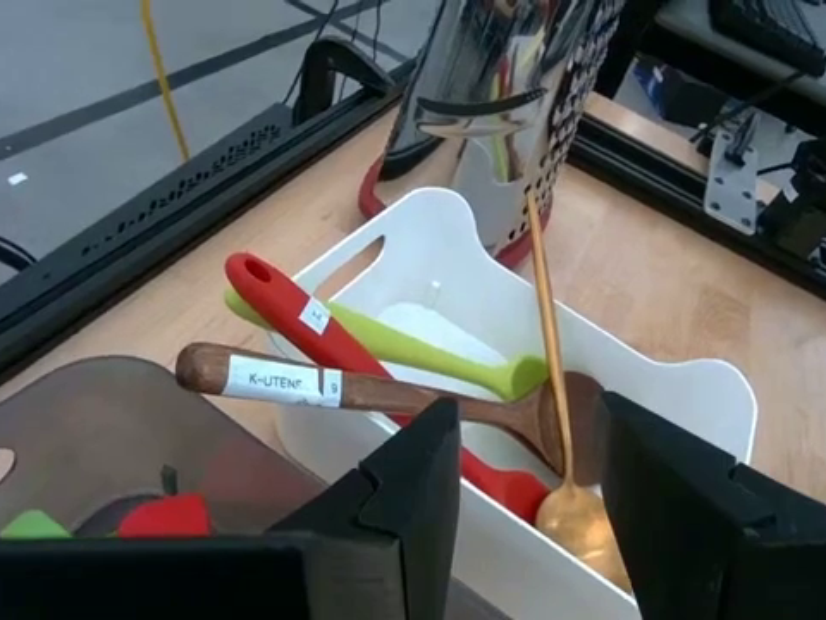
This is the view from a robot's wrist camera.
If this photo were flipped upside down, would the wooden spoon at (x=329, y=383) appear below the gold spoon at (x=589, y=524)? yes
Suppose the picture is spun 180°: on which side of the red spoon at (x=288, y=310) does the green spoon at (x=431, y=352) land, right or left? left
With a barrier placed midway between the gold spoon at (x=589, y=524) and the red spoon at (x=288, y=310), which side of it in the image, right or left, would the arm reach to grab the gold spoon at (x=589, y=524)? right
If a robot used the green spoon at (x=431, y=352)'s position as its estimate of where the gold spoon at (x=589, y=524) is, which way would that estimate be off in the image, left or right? left
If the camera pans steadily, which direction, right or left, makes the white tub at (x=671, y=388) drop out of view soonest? left
